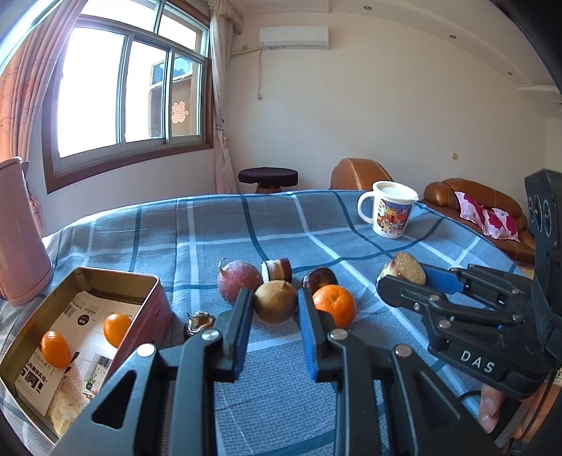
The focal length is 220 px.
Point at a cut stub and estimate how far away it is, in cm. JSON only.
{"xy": [277, 269], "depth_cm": 25.0}
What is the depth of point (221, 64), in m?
1.643
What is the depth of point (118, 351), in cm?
10.8
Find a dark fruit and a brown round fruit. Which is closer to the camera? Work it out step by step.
Dark fruit: at (319, 276), depth ≈ 23.4 cm
Brown round fruit: at (275, 306), depth ≈ 11.2 cm
Comparison: 11.2 < 23.4
Closer: brown round fruit
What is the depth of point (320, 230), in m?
0.412
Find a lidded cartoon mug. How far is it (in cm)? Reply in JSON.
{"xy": [388, 214], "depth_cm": 37.5}
